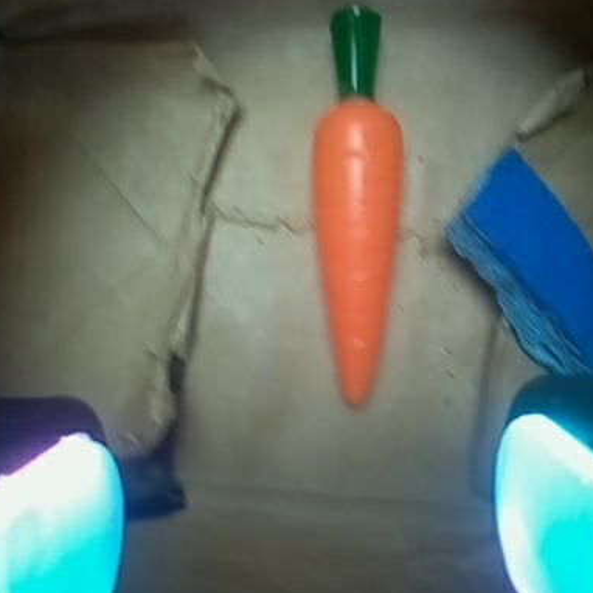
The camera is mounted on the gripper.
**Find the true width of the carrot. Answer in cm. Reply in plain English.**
The width of the carrot is 2.8 centimetres.

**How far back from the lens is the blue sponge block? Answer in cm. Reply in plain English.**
Along the camera's viewing axis, the blue sponge block is 14.7 centimetres out.

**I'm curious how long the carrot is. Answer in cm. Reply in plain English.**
In the real world, the longest dimension of the carrot is about 13.0 centimetres.

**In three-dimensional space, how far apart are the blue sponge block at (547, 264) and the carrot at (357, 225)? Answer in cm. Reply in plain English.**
The distance separating the blue sponge block and the carrot is roughly 5.6 centimetres.

